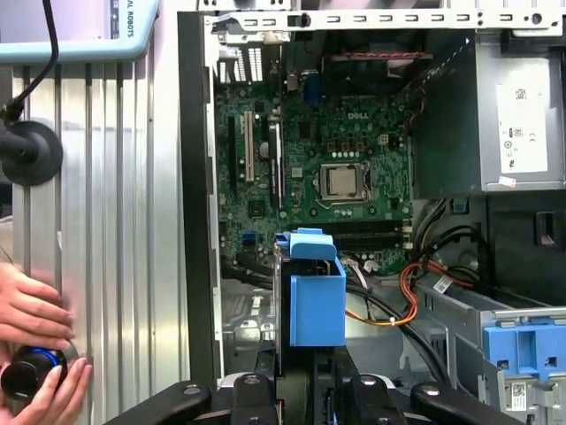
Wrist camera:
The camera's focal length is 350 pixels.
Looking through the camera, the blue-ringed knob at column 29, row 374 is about 40.3 cm away.
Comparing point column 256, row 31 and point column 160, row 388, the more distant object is point column 160, row 388.
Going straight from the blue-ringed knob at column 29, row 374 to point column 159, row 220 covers 23.0 cm.
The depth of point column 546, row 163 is 30.8 cm.
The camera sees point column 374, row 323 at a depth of 36.3 cm.
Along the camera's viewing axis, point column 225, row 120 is 43.7 cm out.
